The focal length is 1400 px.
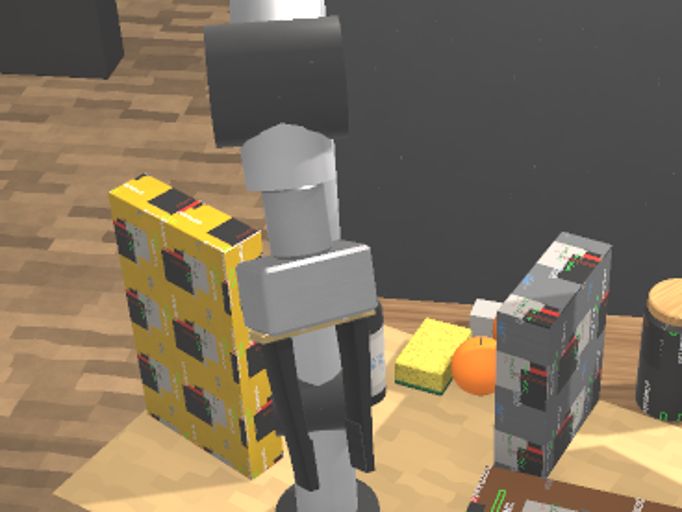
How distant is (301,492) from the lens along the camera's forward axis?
1.424 m

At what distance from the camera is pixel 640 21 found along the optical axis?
5.912 feet

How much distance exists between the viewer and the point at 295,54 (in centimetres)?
93.8

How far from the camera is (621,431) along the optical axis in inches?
62.57

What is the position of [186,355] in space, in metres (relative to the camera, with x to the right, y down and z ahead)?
(-0.168, 0.108, 1.526)

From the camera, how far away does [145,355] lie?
159.2 cm

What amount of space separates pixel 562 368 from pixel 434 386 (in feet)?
0.730

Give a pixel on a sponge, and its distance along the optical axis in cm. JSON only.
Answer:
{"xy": [429, 357], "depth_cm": 166.4}

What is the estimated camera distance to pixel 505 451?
1.524 meters

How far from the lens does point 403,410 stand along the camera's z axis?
163.9cm

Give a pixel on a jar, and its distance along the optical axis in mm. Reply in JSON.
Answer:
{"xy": [673, 353], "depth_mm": 1536}

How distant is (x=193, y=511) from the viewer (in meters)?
1.520

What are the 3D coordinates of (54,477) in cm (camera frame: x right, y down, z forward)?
(-58.5, 45.3, 286.4)
